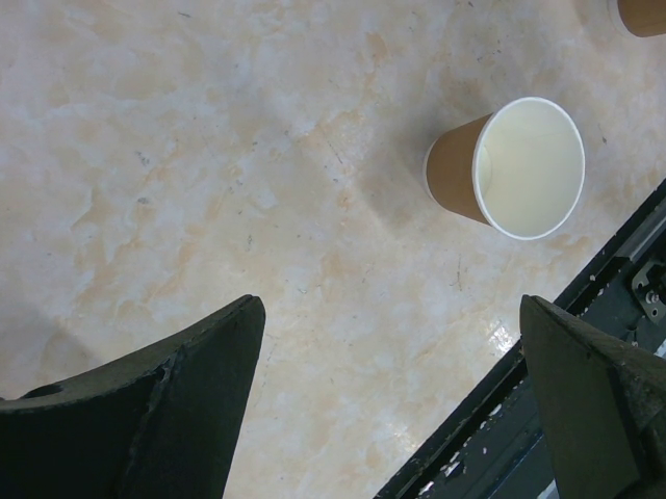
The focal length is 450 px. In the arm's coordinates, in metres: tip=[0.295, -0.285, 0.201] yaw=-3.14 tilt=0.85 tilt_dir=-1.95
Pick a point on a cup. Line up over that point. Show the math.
Cup: pixel (504, 166)
Going straight down, the gripper lands at: (288, 254)
Gap right in the image ≈ 0.170 m
Gap up in the image ≈ 0.067 m
Image right, in the arm's axes = (cos(yaw), sin(yaw)) = (cos(-3.14), sin(-3.14)) = (-1.000, -0.002)
Image up, in the arm's axes = (-sin(yaw), cos(yaw)) = (0.002, -1.000)
Move = gap right × image right + gap up × image up = 0.170 × (-1.000, -0.002) + 0.067 × (0.002, -1.000) = (-0.170, -0.067) m
Goal = tip + move = (0.295, -0.285) + (-0.170, -0.067) = (0.125, -0.352) m
Distance to move = √((-0.170)² + (-0.067)²) = 0.183 m
Lined up before the move (within 0.02 m)? 0.183 ≥ 0.02, so no
